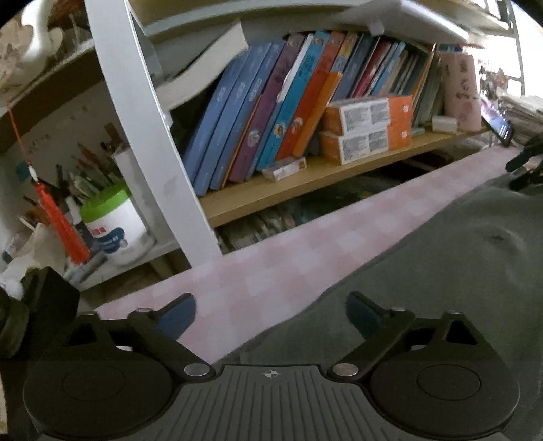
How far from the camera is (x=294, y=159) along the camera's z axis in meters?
0.335

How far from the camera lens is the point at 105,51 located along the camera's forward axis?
14.4 centimetres

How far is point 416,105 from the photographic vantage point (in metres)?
0.375

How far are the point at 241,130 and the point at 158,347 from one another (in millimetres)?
301

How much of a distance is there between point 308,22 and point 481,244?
405 millimetres

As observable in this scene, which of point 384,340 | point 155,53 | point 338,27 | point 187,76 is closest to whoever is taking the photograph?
point 384,340

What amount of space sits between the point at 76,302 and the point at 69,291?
1.8 centimetres

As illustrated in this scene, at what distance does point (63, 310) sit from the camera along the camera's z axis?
23.6cm

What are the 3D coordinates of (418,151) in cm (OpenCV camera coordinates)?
(23.4, -13.2, 34.1)

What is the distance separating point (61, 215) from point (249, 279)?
241mm

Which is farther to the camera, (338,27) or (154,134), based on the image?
(338,27)

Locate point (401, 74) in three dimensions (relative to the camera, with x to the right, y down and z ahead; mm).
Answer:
(233, -288, 347)

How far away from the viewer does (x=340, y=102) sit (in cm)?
30.7

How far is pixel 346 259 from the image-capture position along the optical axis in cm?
24.0

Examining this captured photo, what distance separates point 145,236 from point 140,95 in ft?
0.638

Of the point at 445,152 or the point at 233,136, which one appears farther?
the point at 445,152

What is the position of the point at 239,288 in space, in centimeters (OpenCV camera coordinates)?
(-3.2, 5.3, 24.2)

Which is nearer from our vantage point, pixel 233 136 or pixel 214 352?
pixel 214 352

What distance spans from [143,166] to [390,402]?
0.249 metres

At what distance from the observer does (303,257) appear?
25.5 cm

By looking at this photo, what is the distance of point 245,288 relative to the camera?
240 mm

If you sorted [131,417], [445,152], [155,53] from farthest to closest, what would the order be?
[445,152]
[155,53]
[131,417]

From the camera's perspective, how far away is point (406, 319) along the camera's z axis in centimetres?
8.3
